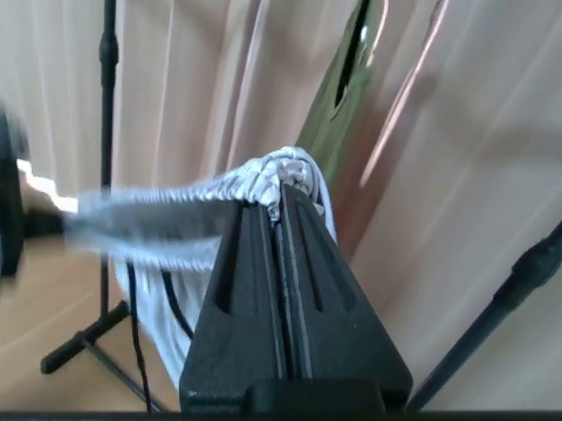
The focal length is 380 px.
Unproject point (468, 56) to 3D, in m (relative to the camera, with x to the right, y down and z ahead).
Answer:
(0.271, -0.223, 0.575)

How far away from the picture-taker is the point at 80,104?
883 mm

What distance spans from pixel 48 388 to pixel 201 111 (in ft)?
2.464

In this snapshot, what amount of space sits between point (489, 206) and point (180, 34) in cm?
63.9

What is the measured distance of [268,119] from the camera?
751 millimetres

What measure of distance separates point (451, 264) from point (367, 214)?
18.3 centimetres

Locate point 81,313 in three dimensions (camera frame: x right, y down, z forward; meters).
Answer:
(-0.568, 0.297, 1.029)

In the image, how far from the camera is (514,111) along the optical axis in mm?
594

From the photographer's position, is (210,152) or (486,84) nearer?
(486,84)

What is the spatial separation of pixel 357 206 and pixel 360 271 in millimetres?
157

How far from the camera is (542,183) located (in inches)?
24.79

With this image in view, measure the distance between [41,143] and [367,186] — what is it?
904 mm

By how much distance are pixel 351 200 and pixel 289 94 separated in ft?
0.777

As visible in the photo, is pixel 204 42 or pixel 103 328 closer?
pixel 204 42

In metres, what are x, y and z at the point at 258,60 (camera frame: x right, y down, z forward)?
(-0.042, -0.276, 0.696)

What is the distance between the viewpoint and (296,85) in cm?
69.5

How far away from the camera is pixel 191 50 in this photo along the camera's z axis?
72.2 centimetres

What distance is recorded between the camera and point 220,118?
2.581 feet

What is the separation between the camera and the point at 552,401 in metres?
0.816

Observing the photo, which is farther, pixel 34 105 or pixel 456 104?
pixel 34 105

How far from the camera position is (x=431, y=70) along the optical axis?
1.971 ft
